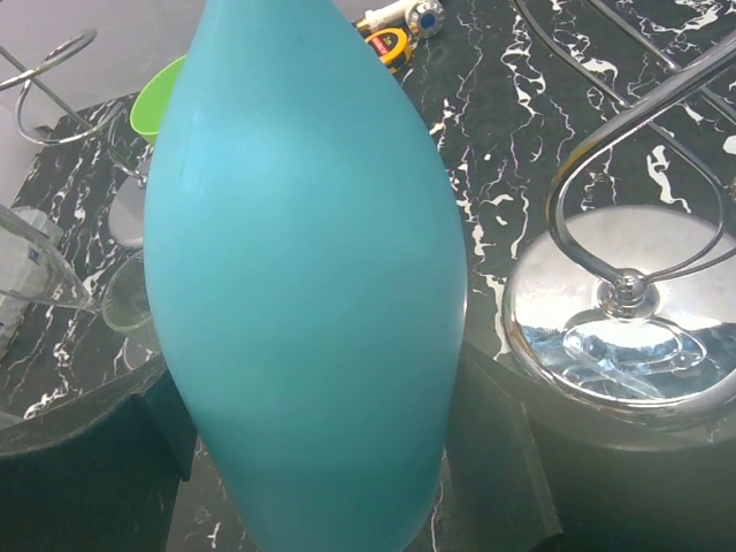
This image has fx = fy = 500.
<question>Distance from camera to the spot at pixel column 629, row 244 minus distance to the spot at pixel column 707, row 404: what is it? Round it.</question>
<answer>0.05 m</answer>
<question>how far between the spot at pixel column 707, row 404 and the spot at pixel column 336, row 349
Round it.</question>
<answer>0.28 m</answer>
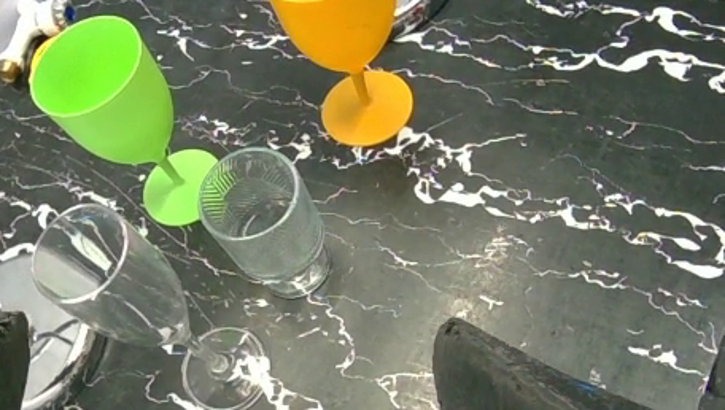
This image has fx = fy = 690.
<question>Distance from camera to the spot at pixel column 31, row 183 minus distance to the spot at pixel column 86, row 51: what is it? Round it.</question>
<answer>0.15 m</answer>
<question>how far between the spot at pixel column 31, row 183 and the spot at pixel column 670, row 231
Round it.</question>
<answer>0.53 m</answer>
